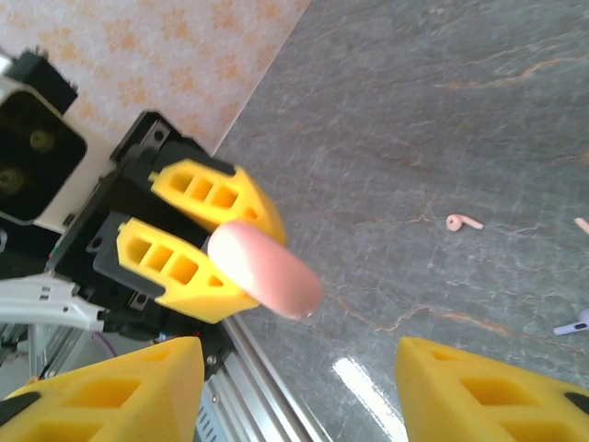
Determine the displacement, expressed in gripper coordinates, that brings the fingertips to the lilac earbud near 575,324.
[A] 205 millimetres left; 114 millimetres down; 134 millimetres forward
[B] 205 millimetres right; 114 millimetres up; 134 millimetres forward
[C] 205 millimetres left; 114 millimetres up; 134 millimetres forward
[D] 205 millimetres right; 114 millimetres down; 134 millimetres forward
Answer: D
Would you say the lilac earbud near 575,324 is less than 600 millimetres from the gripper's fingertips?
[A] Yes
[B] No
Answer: A
